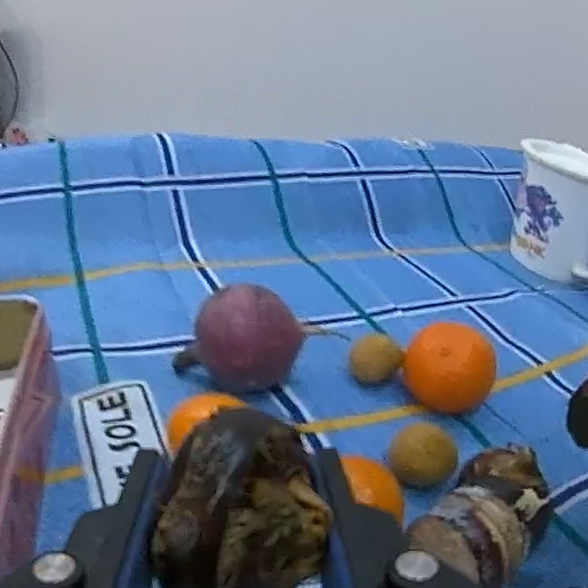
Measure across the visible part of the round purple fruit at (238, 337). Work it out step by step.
Physical span: about 4.8 cm
Edges: (195, 317), (294, 364)
Apparent span = sqrt((294 - 195)^2 + (364 - 317)^2) = 110 px
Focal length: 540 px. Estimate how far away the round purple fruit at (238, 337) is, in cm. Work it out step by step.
Distance = focal length * physical span / apparent span = 540 * 4.8 / 110 = 23.6 cm
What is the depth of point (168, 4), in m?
1.288
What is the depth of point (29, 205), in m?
0.355
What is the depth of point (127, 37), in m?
1.376
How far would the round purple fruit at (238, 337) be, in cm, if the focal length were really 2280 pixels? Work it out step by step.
Distance = focal length * physical span / apparent span = 2280 * 4.8 / 110 = 99.5 cm
